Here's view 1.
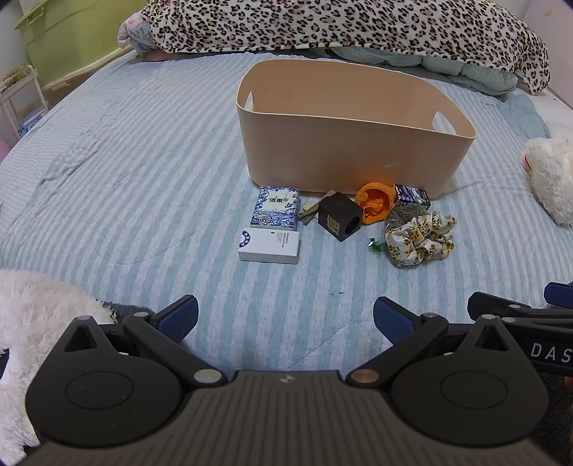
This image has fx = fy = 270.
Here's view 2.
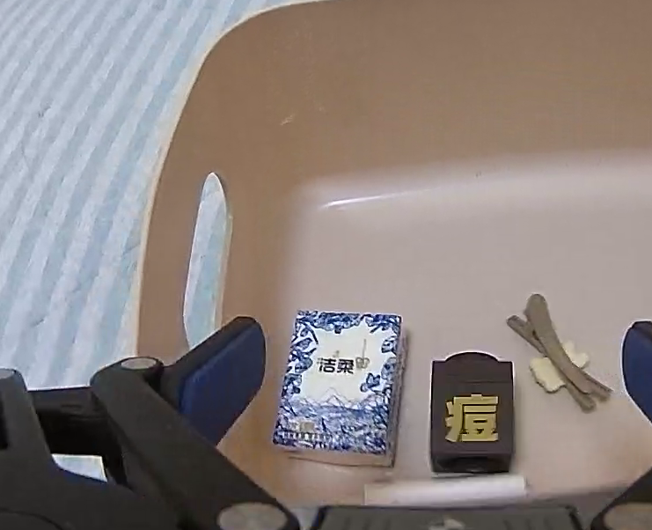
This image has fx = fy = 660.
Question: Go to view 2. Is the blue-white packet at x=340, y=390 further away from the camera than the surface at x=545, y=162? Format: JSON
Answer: {"value": false}

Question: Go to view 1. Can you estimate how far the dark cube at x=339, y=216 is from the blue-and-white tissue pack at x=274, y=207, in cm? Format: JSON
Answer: {"value_cm": 7.1}

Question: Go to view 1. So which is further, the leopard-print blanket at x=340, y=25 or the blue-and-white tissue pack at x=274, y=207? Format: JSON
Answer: {"value": "leopard-print blanket"}

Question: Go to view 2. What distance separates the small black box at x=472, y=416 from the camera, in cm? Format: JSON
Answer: {"value_cm": 24.2}

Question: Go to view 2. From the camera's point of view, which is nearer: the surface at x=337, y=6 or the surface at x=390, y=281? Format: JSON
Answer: {"value": "surface at x=337, y=6"}

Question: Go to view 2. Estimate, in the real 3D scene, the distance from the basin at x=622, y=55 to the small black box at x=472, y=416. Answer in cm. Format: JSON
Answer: {"value_cm": 17.6}

